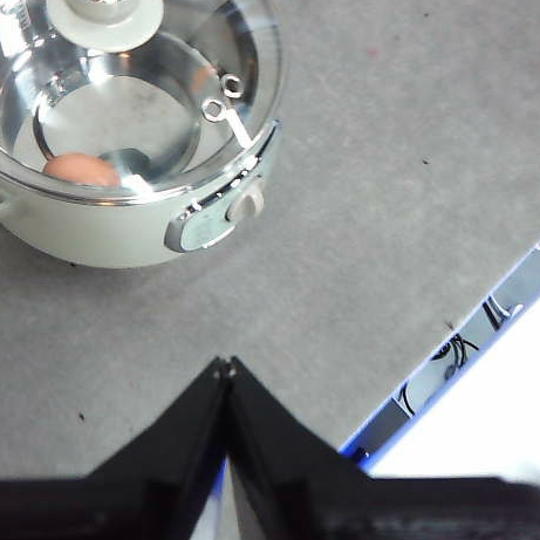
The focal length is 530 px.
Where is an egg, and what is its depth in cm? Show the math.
Pixel: (80, 168)
Opposite edges: (50, 161), (118, 177)
Size in pixels = sqrt((118 - 50)^2 + (177 - 161)^2) = 70 px
Physical size ≈ 4.8 cm
Depth = focal length * physical size / size in pixels = 530 * 4.8 / 70 = 36.3 cm
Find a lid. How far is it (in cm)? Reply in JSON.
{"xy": [111, 94], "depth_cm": 48.1}
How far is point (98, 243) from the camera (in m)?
0.363
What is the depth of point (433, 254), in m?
0.487
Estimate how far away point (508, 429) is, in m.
0.455
